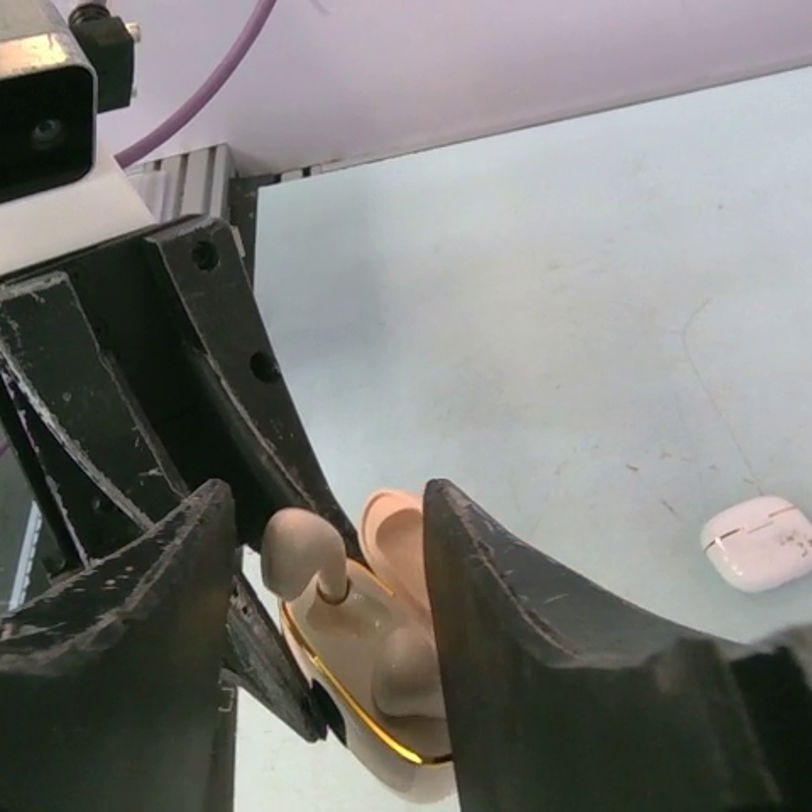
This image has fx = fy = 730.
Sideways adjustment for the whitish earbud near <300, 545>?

5 millimetres to the left.

